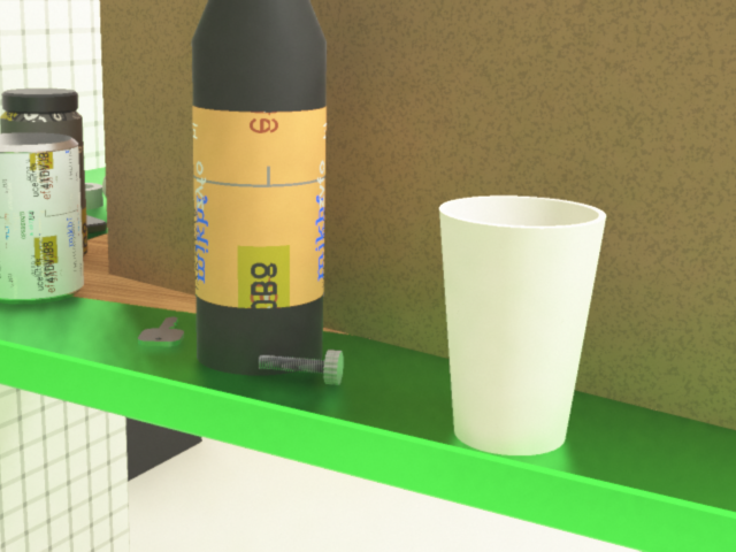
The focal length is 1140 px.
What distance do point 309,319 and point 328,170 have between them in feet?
0.355

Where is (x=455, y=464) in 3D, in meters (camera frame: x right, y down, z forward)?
(0.043, 0.092, 0.555)

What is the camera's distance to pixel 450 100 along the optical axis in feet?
2.136

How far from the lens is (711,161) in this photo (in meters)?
0.566

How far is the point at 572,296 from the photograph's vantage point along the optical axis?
525 mm

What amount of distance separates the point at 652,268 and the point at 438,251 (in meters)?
0.134

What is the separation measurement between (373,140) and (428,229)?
0.065m

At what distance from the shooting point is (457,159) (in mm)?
656

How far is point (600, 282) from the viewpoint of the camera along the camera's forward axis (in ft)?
2.017

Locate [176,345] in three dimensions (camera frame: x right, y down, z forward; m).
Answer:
(-0.118, 0.043, 0.699)

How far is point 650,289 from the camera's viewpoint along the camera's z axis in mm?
598

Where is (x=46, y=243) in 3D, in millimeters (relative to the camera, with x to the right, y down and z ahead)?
(-219, -22, 770)

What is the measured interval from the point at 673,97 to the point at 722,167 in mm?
43

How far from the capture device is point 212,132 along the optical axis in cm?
62.3

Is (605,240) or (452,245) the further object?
(605,240)

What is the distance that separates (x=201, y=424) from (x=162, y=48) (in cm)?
28.9

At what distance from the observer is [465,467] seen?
553 mm

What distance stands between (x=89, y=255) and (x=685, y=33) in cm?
53.5

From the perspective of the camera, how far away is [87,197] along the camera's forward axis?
110.6cm
